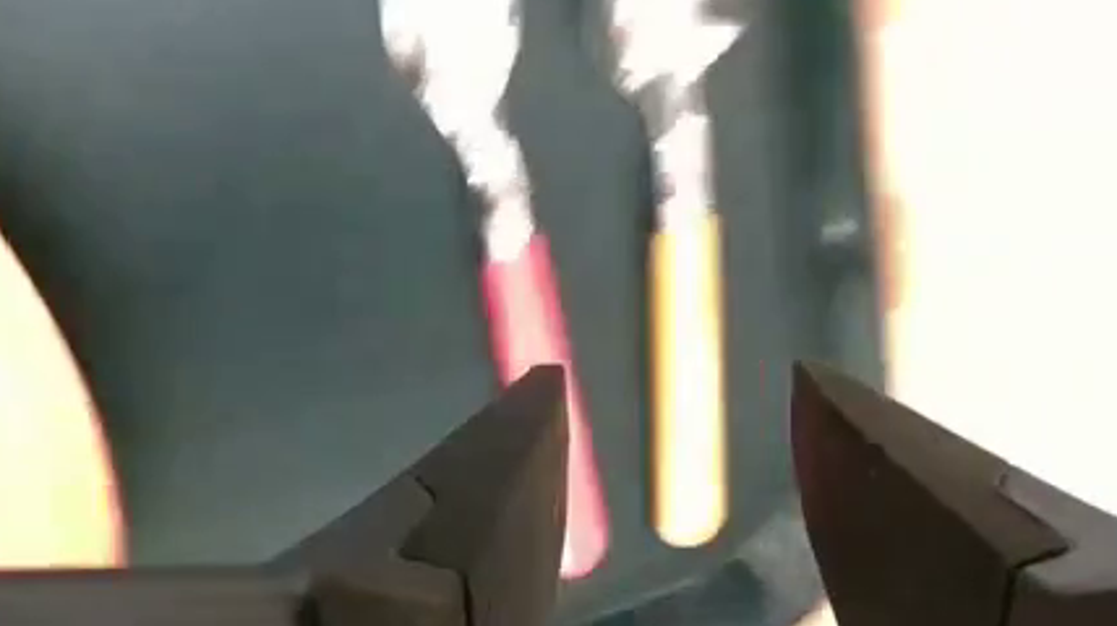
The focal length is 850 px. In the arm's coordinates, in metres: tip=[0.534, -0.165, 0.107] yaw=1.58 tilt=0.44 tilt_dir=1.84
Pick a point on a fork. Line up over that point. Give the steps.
Fork: at (450, 6)
Spot straight below the gripper: (456, 235)
Error right in the picture: about 0.001 m
Error up in the picture: about 0.054 m
Picture right, in the arm's axes = (cos(yaw), sin(yaw)) = (cos(1.58), sin(1.58)) = (-0.009, 1.000)
Picture up, in the arm's axes = (-sin(yaw), cos(yaw)) = (-1.000, -0.009)
Move = error right * picture right + error up * picture up = 0.001 * (-0.009, 1.000) + 0.054 * (-1.000, -0.009) = (-0.054, 0.001) m
New position = tip + move = (0.534, -0.165) + (-0.054, 0.001) = (0.480, -0.164) m
Distance to move = sqrt((-0.054)^2 + 0.001^2) = 0.054 m
Lined up before the move (within 0.02 m)? 0.054 >= 0.02, so no
